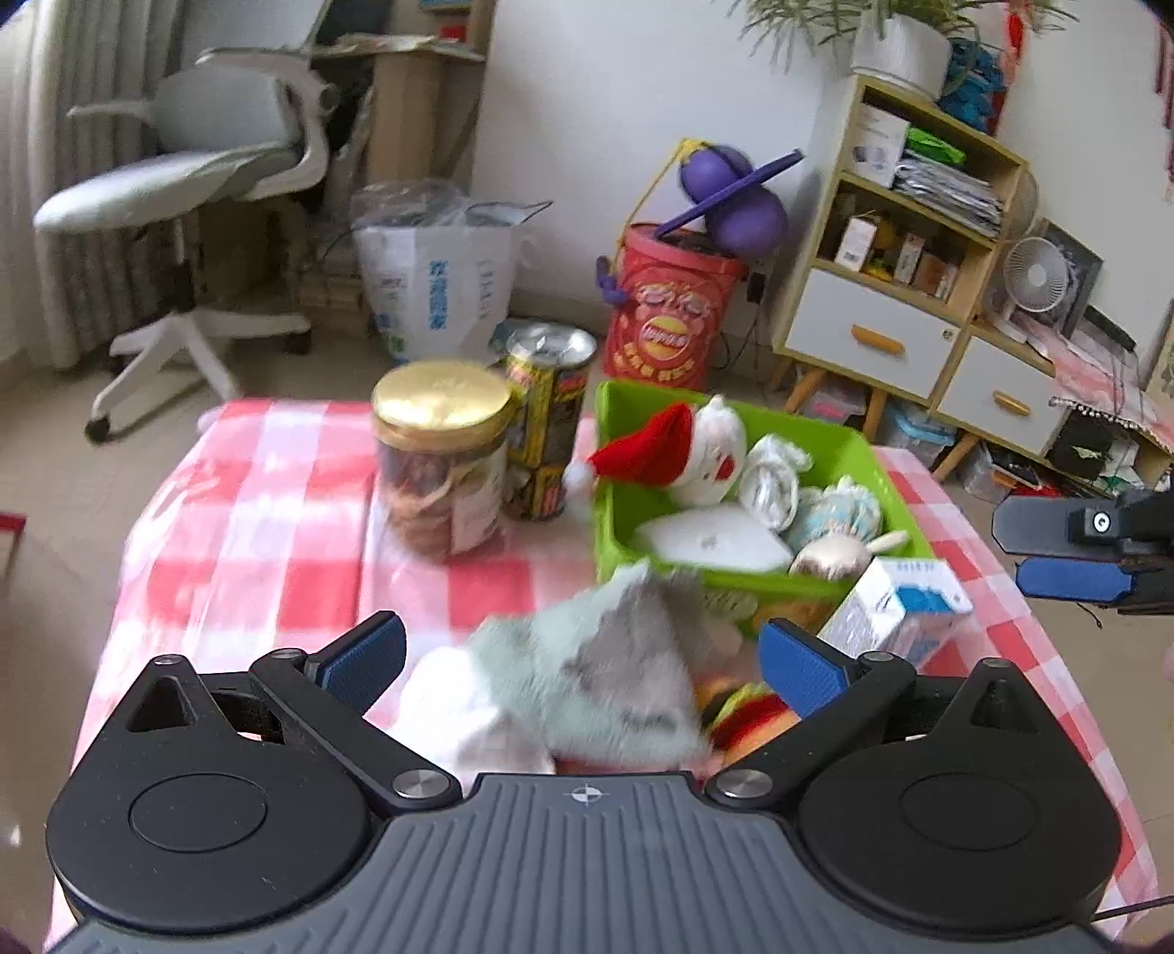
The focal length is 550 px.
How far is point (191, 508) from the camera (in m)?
0.333
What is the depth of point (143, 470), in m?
0.745
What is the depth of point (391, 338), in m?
1.056
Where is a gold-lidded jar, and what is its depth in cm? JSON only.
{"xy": [442, 415], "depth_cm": 28.7}
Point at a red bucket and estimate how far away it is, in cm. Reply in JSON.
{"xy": [679, 289], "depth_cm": 103.0}
